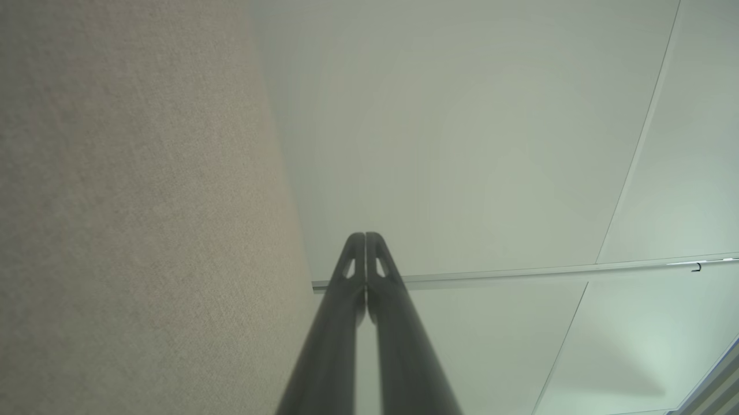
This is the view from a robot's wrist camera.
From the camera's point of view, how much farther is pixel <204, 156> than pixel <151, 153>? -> 5.5 centimeters
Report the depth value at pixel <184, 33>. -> 21.3 centimeters
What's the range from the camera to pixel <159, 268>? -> 17.7 centimeters
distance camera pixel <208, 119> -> 23.9 centimeters
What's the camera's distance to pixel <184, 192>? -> 20.3 centimeters
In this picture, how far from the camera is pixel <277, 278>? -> 36.7 centimeters
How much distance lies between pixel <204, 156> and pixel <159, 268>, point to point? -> 10.0 centimeters
